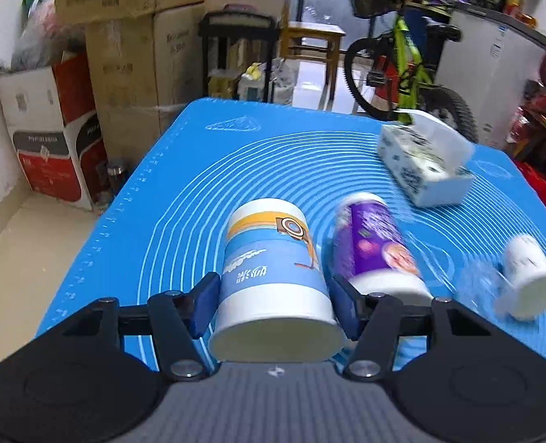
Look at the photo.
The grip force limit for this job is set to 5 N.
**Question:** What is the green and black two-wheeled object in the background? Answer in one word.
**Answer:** Bicycle

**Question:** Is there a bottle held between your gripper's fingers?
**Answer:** Yes, a bottle is held between the gripper's fingers.

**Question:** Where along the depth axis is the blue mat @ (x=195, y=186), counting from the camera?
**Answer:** 34.8 centimeters

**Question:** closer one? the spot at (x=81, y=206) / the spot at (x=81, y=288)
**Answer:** the spot at (x=81, y=288)

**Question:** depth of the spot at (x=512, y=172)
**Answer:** 45.7 centimeters

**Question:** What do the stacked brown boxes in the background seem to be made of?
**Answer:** They seem to be made of cardboard.

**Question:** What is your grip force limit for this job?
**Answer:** 5 N

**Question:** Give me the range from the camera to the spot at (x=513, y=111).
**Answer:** 99.9 centimeters

